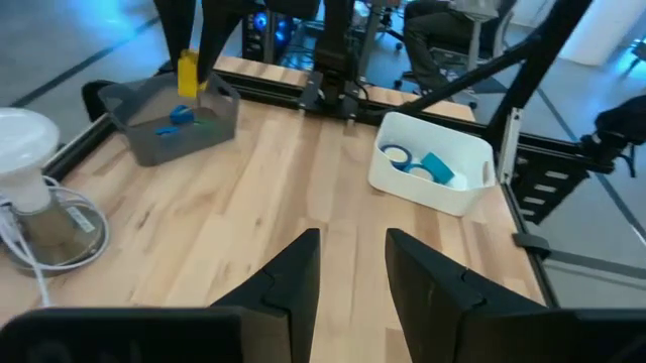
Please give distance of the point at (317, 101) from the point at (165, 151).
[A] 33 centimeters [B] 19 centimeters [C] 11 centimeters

A

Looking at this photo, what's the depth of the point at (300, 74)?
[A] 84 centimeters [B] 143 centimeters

A

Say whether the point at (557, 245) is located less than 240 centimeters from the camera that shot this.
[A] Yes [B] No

A

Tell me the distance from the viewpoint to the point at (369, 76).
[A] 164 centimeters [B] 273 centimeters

B

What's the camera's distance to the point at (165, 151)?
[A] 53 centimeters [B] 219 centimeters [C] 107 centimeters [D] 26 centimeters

A

